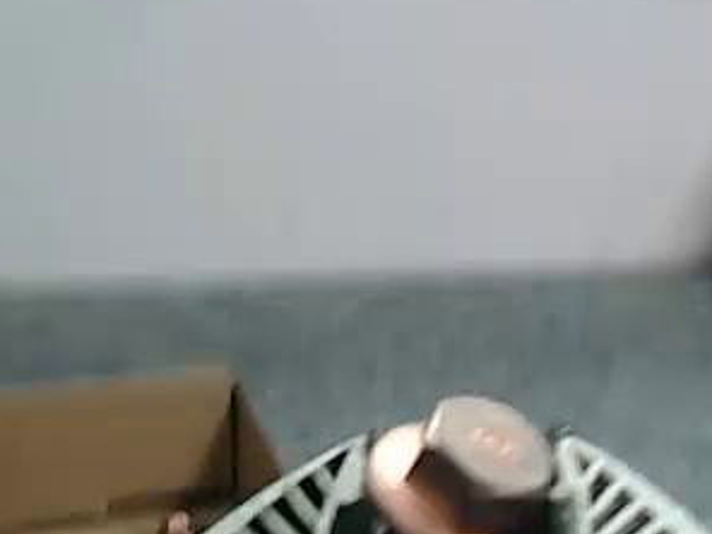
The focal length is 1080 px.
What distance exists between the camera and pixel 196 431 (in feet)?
1.38

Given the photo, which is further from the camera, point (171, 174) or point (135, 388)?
point (171, 174)

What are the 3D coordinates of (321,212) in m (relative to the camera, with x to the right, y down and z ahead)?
(-0.018, -0.029, 0.580)

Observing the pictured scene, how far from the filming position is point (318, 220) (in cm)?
58.2

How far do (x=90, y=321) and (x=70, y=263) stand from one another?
0.133 feet

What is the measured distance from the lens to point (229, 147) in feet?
1.77

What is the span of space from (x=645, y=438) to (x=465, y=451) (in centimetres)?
43.4

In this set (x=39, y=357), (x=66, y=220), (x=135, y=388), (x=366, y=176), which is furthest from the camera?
(x=366, y=176)

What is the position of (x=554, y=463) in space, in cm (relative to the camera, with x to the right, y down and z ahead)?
(2.3, 2.3, 12.3)

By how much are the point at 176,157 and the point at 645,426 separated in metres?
0.27

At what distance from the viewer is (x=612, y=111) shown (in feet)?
2.02

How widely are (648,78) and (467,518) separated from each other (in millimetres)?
539

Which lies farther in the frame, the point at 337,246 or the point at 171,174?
the point at 337,246

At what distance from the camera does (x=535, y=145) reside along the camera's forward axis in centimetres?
61.0

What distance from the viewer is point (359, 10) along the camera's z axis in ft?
1.71

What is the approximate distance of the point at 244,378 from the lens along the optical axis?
0.50 metres

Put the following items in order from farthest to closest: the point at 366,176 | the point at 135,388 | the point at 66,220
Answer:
the point at 366,176 > the point at 66,220 > the point at 135,388

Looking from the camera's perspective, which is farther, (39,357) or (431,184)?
(431,184)

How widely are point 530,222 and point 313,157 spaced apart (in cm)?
15.3

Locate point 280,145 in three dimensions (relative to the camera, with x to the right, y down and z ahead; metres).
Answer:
(-0.037, -0.060, 0.548)

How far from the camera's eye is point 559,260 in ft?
2.15

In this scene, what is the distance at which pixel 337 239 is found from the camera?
59.4 cm

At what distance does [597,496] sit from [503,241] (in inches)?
20.93
